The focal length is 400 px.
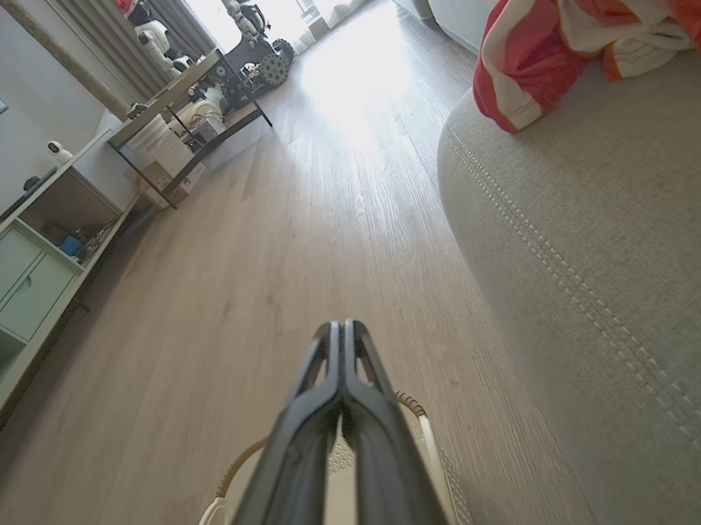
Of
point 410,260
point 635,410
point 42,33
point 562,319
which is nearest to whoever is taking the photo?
point 635,410

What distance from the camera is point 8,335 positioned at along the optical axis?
144.8 cm

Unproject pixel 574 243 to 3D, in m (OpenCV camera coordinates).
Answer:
(0.126, -0.011, 0.233)

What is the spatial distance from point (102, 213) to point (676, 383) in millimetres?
2522

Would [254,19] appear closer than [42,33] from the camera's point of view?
No

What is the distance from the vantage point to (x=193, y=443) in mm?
854

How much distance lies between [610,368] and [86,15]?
13.943ft

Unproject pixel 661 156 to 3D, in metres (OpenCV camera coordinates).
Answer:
(0.164, -0.056, 0.217)

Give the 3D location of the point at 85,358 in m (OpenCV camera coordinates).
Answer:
(-1.062, 0.385, 1.580)

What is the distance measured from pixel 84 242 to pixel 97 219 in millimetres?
184

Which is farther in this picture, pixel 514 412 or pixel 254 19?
pixel 254 19

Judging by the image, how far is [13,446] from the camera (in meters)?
1.413

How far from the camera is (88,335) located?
1.739m

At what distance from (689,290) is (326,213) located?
1.078 metres

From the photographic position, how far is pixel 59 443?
4.001ft

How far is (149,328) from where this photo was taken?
4.604ft

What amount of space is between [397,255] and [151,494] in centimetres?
71.8

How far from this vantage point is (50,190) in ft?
6.840

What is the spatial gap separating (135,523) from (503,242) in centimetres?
90.9

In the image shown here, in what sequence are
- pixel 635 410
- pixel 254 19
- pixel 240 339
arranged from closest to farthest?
pixel 635 410, pixel 240 339, pixel 254 19

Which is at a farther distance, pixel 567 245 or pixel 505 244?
pixel 505 244

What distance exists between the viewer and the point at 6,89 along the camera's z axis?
231.7 centimetres

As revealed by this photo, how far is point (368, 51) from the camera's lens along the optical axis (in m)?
2.268
